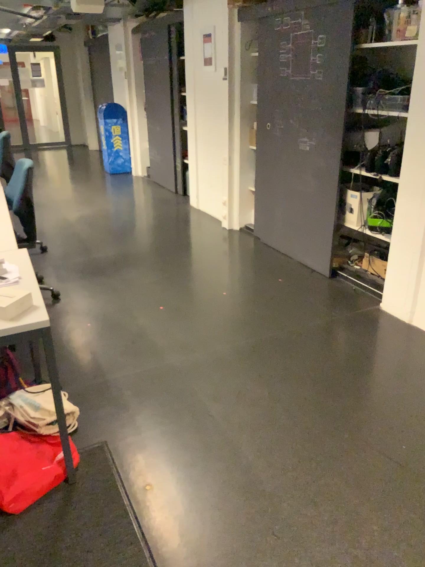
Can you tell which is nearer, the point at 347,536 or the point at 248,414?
the point at 347,536

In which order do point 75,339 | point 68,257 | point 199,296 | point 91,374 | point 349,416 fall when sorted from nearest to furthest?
point 349,416 → point 91,374 → point 75,339 → point 199,296 → point 68,257

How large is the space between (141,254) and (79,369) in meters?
1.80

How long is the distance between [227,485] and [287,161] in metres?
2.75

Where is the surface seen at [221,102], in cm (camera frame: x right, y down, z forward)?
(9, -169, 457)

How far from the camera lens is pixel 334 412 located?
2223 millimetres

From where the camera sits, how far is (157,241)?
4.57 metres

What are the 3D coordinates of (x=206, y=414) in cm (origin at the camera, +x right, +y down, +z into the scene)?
(-3, 64, 223)

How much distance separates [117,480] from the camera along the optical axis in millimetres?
1856

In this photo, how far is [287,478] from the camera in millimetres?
1860

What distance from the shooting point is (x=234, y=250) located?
4.32m

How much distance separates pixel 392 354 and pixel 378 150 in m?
1.50

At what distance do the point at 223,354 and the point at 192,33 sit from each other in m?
3.38

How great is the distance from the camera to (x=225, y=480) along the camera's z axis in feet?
6.08

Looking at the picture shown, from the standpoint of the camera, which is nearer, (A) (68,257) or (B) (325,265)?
(B) (325,265)

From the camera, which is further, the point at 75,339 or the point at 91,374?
the point at 75,339

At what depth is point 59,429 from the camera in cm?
205

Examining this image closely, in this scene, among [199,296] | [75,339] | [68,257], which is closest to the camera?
[75,339]

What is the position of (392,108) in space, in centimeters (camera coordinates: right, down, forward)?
(115, -108, 304)

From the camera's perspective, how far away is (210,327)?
3.01 m

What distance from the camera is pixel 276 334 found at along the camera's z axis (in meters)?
2.91

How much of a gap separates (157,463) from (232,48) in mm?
3718

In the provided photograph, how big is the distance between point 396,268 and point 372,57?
1.63m
